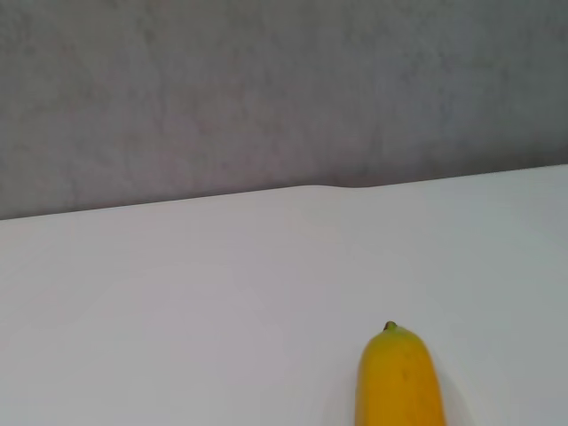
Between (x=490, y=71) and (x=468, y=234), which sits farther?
(x=490, y=71)

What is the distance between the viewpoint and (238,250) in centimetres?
43.1

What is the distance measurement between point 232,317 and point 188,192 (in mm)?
190

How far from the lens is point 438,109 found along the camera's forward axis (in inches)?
19.67

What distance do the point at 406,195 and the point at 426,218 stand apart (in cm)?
4.4

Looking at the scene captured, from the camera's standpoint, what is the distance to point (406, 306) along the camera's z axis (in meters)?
0.356

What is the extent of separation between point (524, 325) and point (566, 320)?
0.027 meters

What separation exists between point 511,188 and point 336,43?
20.2 cm

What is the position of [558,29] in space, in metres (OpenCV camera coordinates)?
(0.246, -0.163, 0.478)

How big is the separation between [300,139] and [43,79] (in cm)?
22.7

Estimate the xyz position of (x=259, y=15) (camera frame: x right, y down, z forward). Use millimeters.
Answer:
(-15, -166, 452)

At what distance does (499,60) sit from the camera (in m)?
0.485

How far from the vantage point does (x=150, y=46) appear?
45.5 cm

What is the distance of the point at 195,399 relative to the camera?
0.301 metres

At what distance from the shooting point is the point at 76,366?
0.330m

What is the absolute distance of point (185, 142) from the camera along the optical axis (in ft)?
1.615

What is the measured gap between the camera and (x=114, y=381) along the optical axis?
12.50 inches

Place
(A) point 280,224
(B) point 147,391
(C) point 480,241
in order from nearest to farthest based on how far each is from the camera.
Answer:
(B) point 147,391, (C) point 480,241, (A) point 280,224

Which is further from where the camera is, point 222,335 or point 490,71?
point 490,71

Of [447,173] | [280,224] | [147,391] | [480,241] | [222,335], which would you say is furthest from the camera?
[447,173]

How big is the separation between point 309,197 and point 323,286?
0.453 ft

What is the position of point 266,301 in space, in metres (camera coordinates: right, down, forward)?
(-0.008, 0.059, 0.371)

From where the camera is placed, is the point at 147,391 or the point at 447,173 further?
the point at 447,173
